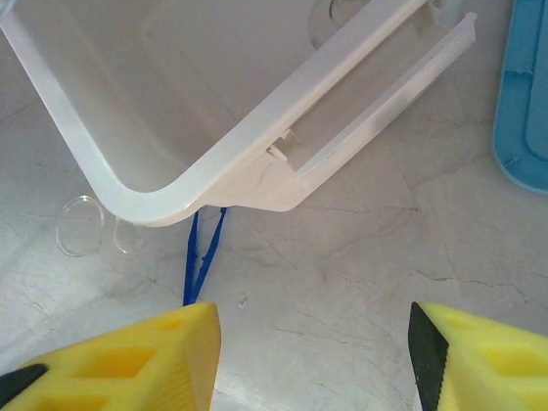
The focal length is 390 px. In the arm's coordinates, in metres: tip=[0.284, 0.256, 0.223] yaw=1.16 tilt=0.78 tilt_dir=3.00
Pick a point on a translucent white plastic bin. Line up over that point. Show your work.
Translucent white plastic bin: at (190, 95)
Where the gripper would land: (385, 300)
Error right in the picture ≈ -0.174 m
Error up in the picture ≈ 0.191 m
Picture right, in the arm's axes = (cos(yaw), sin(yaw)) = (cos(1.16), sin(1.16)) = (0.399, 0.917)
Picture up, in the arm's axes = (-sin(yaw), cos(yaw)) = (-0.917, 0.399)
Move = error right * picture right + error up * picture up = -0.174 * (0.399, 0.917) + 0.191 * (-0.917, 0.399) = (-0.245, -0.083) m
Target = tip + move = (0.284, 0.256) + (-0.245, -0.083) = (0.039, 0.173) m
Length of the move = sqrt((-0.245)^2 + (-0.083)^2) = 0.259 m
Lined up already (within 0.02 m)? 0.259 >= 0.02, so no
